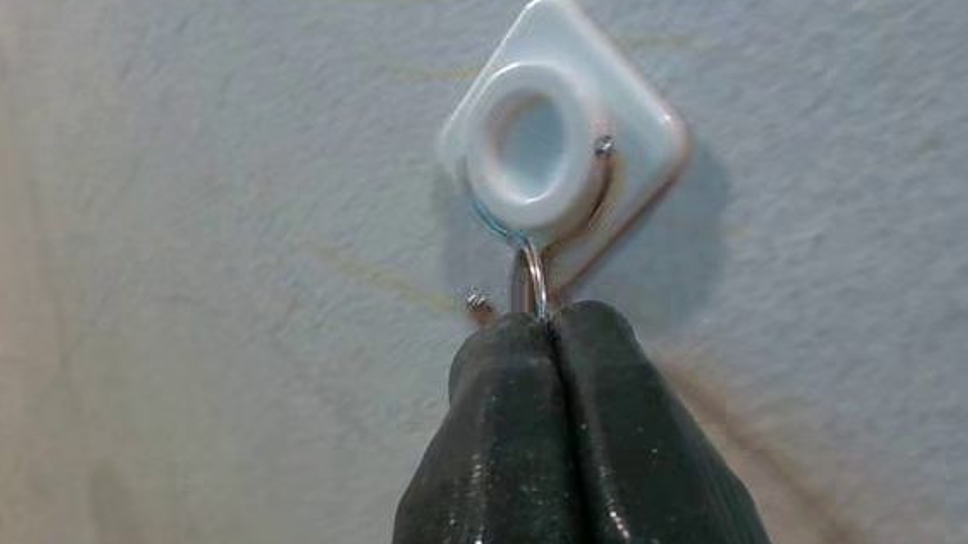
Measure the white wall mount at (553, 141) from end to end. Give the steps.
True span ≈ 4.0 cm
Edge pixels: (480, 212), (631, 66)
Span in the image = √((631 − 480)² + (212 − 66)²) = 210 px
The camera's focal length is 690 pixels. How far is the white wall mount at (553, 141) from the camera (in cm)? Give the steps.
Distance from the camera = focal length × true span / span in the image = 690 × 4.0 / 210 = 13.1 cm
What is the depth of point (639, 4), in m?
0.122
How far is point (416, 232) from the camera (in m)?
0.168
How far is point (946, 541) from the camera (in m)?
0.104
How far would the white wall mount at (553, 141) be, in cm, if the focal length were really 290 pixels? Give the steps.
Distance from the camera = focal length × true span / span in the image = 290 × 4.0 / 210 = 5.5 cm
